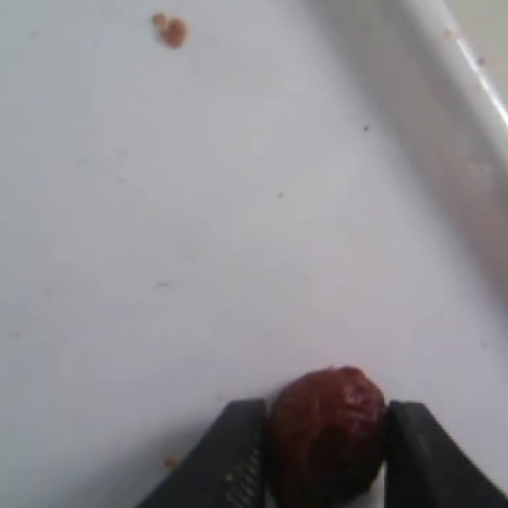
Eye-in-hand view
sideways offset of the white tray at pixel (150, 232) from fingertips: left: 1.4 in
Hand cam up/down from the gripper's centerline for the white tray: up
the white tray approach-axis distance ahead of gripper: 0.7 in
